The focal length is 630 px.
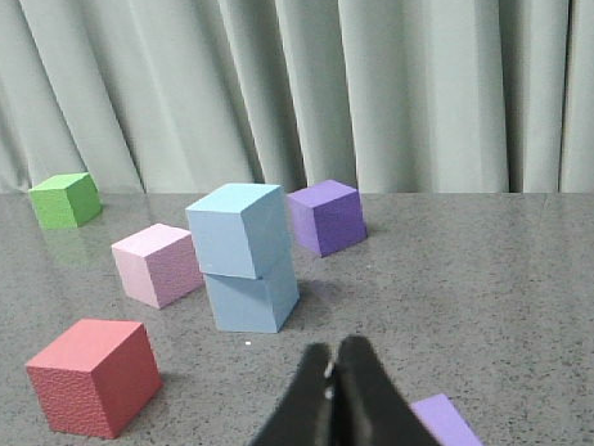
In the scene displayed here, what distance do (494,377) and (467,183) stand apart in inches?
14.69

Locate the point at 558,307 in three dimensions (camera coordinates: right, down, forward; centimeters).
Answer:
(21.7, 7.0, 51.7)

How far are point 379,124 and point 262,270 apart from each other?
341 mm

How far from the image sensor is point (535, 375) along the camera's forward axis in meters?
0.446

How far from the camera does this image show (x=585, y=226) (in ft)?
2.097

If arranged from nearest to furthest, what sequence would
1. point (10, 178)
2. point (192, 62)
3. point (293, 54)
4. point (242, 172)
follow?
point (293, 54) < point (192, 62) < point (242, 172) < point (10, 178)

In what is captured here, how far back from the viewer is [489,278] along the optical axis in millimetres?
581

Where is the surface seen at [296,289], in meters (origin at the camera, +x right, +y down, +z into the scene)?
(0.000, 0.063, 0.601)

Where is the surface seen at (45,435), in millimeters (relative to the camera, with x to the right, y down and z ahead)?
(-188, 159, 492)

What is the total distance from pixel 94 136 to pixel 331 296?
552mm

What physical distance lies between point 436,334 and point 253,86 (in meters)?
0.472

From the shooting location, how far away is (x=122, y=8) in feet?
2.949

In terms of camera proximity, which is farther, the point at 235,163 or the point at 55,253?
the point at 235,163

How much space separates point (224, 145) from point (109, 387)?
49.7cm

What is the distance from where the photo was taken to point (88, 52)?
3.084 ft

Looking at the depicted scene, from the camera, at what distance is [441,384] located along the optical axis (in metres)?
0.455

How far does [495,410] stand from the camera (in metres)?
0.421

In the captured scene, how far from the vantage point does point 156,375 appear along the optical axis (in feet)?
1.682

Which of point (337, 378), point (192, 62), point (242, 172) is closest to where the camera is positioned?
point (337, 378)

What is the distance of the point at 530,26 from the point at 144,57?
530 millimetres

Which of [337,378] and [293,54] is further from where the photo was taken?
[293,54]

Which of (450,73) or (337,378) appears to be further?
(450,73)

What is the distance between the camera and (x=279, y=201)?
555mm
